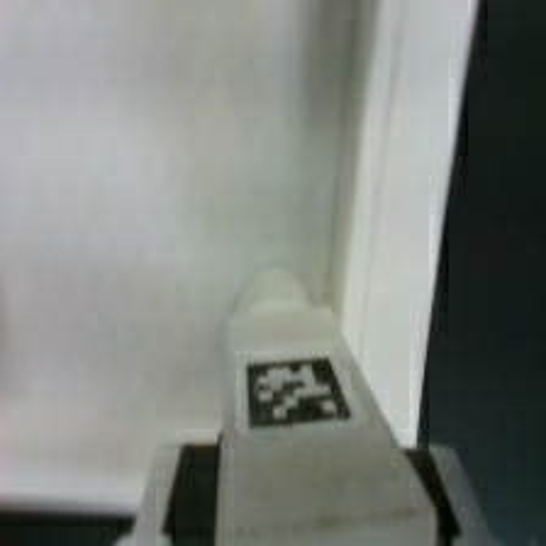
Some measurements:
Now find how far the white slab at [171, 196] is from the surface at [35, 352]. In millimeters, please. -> about 62 millimeters
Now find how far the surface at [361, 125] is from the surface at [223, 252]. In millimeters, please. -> about 58 millimeters
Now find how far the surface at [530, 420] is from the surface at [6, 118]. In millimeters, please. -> about 215 millimeters
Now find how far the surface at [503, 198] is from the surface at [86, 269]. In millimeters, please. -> about 159 millimeters
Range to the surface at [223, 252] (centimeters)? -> about 14.5 centimeters
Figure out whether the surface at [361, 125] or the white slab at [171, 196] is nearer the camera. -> the surface at [361, 125]
